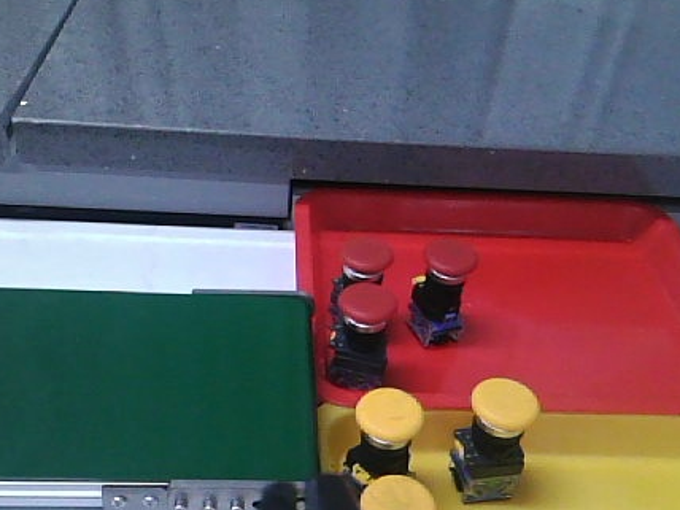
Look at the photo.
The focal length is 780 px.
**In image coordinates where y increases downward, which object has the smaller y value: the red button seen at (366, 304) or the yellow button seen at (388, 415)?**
the red button

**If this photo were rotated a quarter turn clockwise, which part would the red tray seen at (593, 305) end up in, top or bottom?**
bottom

